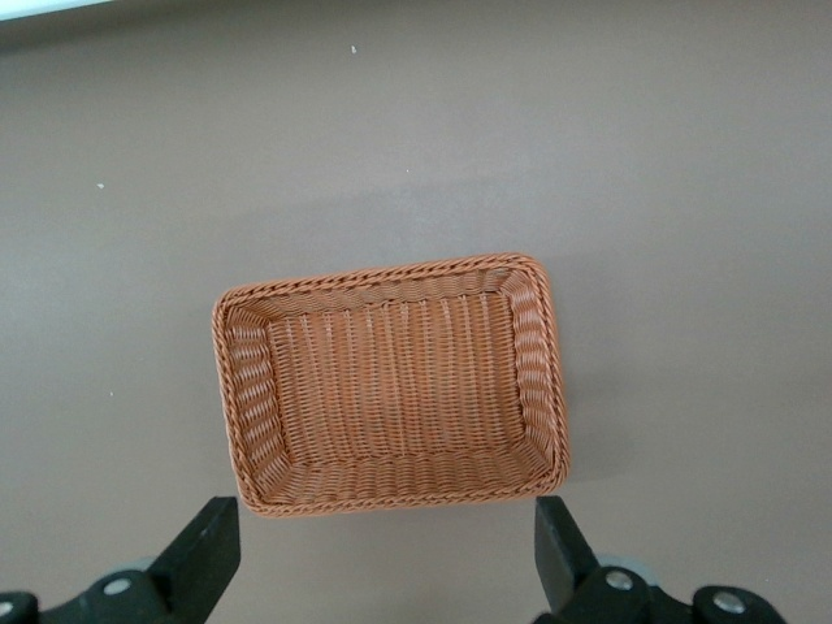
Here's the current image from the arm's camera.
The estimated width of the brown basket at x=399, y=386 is 23.4 centimetres.
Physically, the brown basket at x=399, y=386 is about 33.0 centimetres in length.
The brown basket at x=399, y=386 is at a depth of 55.3 centimetres.
